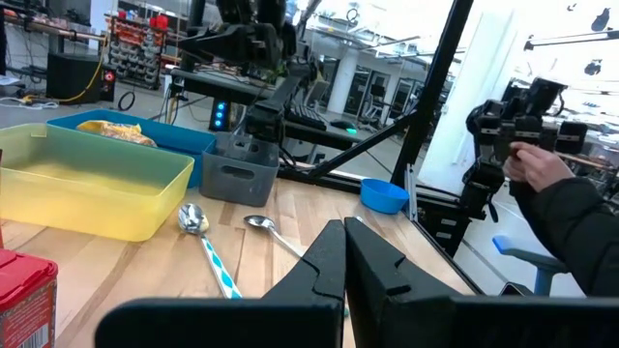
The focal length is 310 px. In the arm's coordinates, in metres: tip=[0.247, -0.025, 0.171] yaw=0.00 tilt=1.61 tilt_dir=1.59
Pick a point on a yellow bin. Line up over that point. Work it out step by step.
Yellow bin: pixel (102, 204)
Spot straight below the gripper: below the picture
Offset right in the picture ≈ -0.226 m
Offset up in the picture ≈ 0.234 m
Picture right, in the arm's axes = (cos(yaw), sin(yaw)) = (cos(0.00), sin(0.00)) = (1.000, 0.000)
Picture up, in the arm's axes = (-sin(yaw), cos(yaw)) = (0.000, 1.000)
Move = offset right × picture right + offset up × picture up = -0.226 × (1.000, 0.000) + 0.234 × (0.000, 1.000) = (-0.226, 0.234) m
Goal = tip + move = (0.247, -0.025) + (-0.226, 0.234) = (0.021, 0.209) m
Length of the move = √((-0.226)² + 0.234²) = 0.325 m
Already lined up (within 0.02 m)? 0.325 ≥ 0.02, so no
